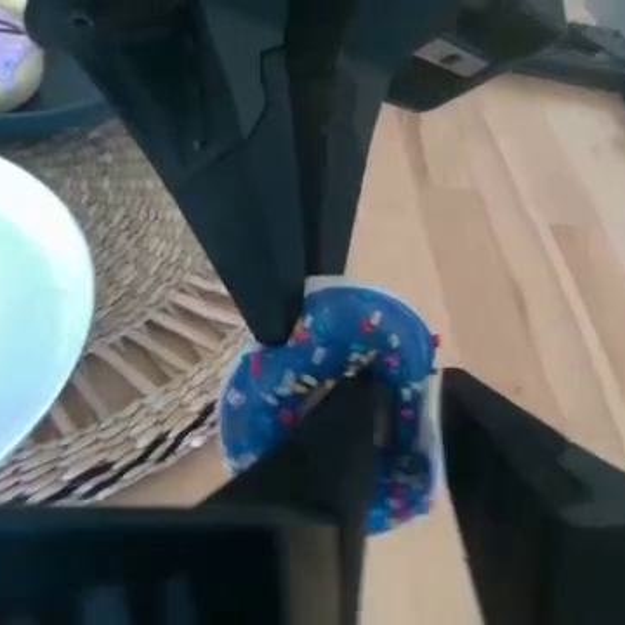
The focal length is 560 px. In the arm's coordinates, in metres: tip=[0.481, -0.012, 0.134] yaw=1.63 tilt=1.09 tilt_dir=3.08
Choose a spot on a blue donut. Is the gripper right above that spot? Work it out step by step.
Blue donut: at (306, 360)
Spot straight below the gripper: (398, 406)
Gap right in the picture ~ -0.020 m
Gap up in the picture ~ 0.004 m
Picture right, in the arm's axes = (cos(yaw), sin(yaw)) = (cos(1.63), sin(1.63)) = (-0.059, 0.998)
Picture up, in the arm's axes = (-sin(yaw), cos(yaw)) = (-0.998, -0.059)
Move = gap right * picture right + gap up * picture up = -0.020 * (-0.059, 0.998) + 0.004 * (-0.998, -0.059) = (-0.003, -0.020) m
Goal = tip + move = (0.481, -0.012) + (-0.003, -0.020) = (0.478, -0.032) m
Length of the move = sqrt((-0.003)**2 + (-0.020)**2) = 0.02022 m
Lined up (within 0.02 m)? 0.02022 >= 0.02, so no
